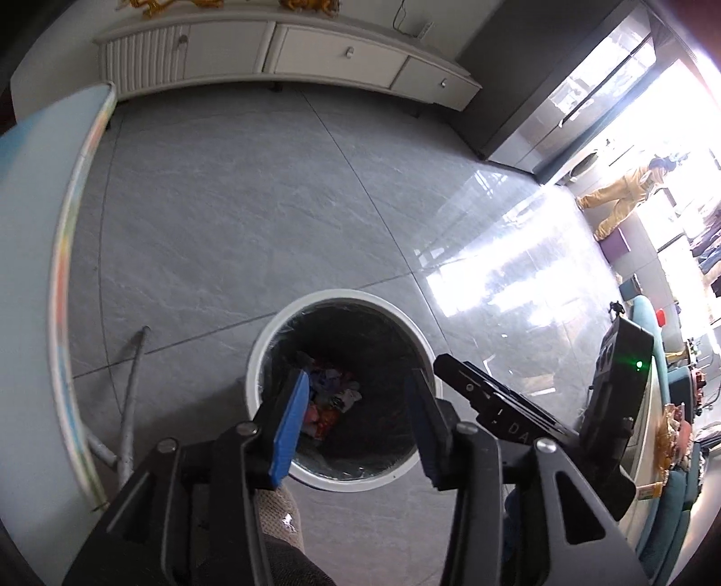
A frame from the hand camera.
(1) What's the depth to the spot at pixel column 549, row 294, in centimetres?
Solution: 112.8 centimetres
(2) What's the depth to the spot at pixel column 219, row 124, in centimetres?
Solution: 71.9 centimetres
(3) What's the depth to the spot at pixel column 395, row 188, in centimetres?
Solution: 90.6 centimetres
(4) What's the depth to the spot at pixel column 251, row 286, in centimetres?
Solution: 57.3 centimetres
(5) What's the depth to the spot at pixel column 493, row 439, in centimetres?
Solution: 7.1 centimetres
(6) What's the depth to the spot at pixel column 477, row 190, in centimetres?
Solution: 118.2 centimetres
